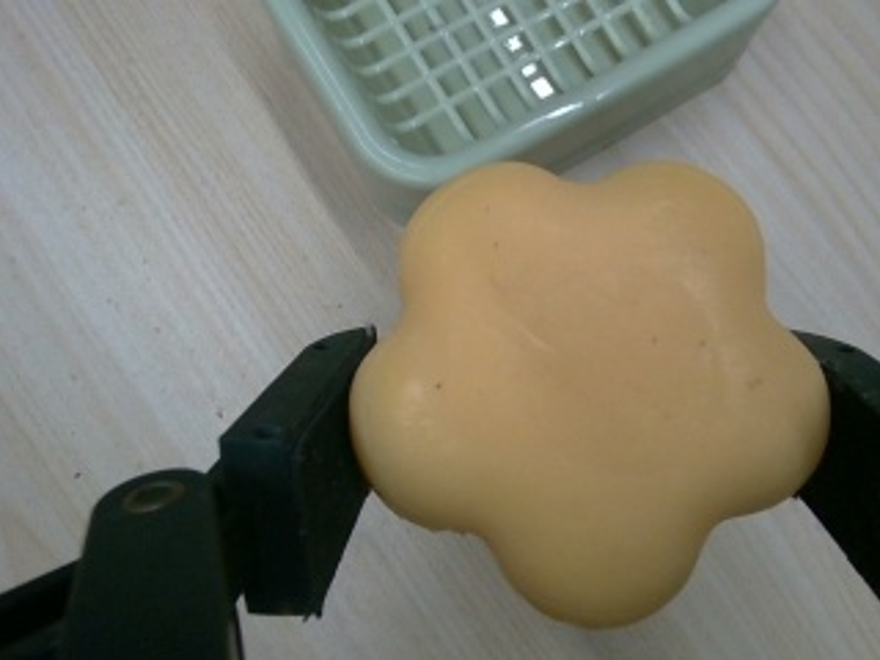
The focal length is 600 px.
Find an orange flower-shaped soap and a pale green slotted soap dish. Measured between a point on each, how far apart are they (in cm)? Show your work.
Orange flower-shaped soap: pixel (592, 408), depth: about 6.9 cm
Pale green slotted soap dish: pixel (463, 83), depth: about 16.4 cm
Offset in the image plane: about 8.1 cm
Depth offset = 16.4 - 6.9 = 9.5 cm
Distance = sqrt(offset in the image plane^2 + depth offset^2) = sqrt(8.1^2 + 9.5^2) = 12.5 cm
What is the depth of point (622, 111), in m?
0.15
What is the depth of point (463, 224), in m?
0.07
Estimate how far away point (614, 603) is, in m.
0.07
